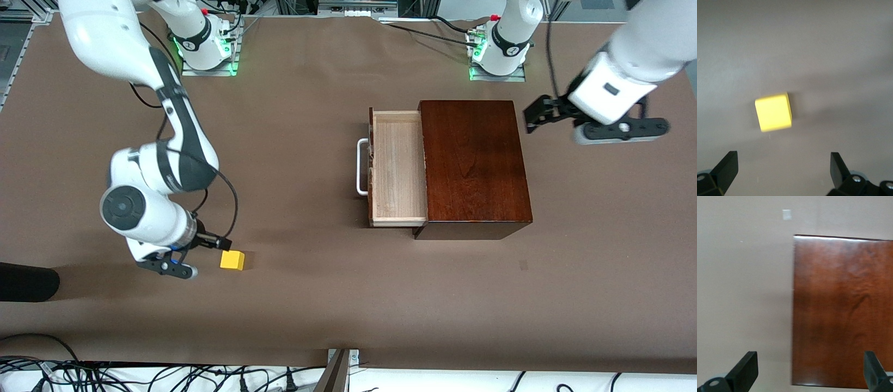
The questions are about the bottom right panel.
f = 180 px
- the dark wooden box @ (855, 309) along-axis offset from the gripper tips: 22 centimetres
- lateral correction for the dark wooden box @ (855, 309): right 8 centimetres
